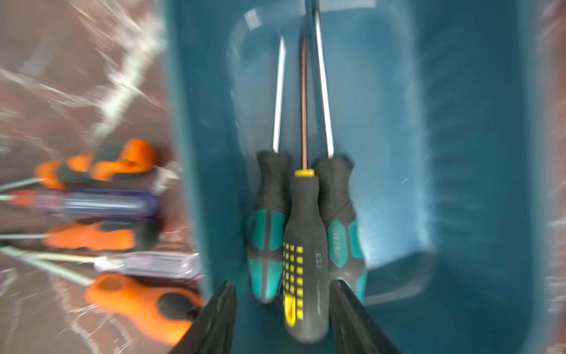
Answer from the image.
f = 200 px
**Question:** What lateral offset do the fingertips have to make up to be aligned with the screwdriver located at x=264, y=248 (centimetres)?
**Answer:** 1.2 centimetres left

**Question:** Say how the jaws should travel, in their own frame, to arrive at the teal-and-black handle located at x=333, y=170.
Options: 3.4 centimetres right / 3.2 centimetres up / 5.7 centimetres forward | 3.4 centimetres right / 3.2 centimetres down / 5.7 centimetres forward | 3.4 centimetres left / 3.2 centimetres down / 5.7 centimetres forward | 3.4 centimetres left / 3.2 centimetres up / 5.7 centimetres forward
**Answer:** 3.4 centimetres right / 3.2 centimetres up / 5.7 centimetres forward

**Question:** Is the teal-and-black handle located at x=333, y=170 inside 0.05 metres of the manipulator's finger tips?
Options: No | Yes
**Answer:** No

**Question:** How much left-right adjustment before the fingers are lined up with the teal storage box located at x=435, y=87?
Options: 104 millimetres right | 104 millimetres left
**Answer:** 104 millimetres right

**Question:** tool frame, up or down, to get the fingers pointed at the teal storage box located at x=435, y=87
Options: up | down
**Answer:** up

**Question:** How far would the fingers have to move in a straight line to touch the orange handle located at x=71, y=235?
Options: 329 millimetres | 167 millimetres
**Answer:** 167 millimetres

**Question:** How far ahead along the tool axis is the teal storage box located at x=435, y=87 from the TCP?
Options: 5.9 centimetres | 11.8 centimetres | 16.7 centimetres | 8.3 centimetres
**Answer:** 8.3 centimetres

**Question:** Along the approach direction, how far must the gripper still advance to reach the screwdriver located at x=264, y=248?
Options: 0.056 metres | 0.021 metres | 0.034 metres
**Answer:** 0.034 metres

